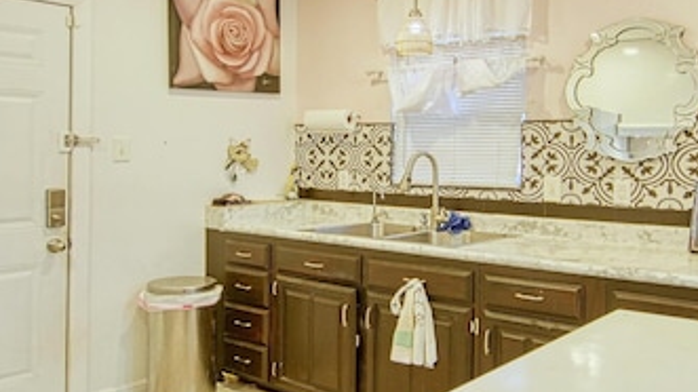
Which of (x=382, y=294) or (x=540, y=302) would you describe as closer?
(x=540, y=302)

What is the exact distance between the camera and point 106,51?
3.57 metres

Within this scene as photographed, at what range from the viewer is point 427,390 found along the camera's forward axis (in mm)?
3131

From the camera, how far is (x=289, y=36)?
4418 millimetres

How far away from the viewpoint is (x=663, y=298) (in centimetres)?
247

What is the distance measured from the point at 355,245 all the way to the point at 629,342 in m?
1.85

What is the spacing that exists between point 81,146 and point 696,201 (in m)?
2.71

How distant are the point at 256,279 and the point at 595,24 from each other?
2040 millimetres

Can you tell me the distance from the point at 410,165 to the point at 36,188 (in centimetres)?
175

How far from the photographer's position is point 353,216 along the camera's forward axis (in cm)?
419

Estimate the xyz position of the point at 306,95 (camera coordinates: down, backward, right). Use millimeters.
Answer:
(-600, -4434, -248)

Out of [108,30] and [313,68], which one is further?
[313,68]

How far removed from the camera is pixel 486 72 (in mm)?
3589

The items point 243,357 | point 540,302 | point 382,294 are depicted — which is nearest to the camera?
point 540,302

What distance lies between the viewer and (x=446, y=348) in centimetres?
305

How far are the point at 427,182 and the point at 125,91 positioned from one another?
62.6 inches

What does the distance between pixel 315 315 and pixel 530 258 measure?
46.0 inches

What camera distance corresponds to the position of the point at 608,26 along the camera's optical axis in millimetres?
3205

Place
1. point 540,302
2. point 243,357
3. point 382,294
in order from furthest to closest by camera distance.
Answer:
point 243,357 > point 382,294 > point 540,302

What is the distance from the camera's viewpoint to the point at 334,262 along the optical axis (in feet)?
11.2

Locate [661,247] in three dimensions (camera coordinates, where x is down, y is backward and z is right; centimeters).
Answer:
(22, -304, 131)

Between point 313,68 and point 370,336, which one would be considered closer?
point 370,336

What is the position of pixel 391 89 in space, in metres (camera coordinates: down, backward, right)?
(-0.58, -3.99, 0.23)
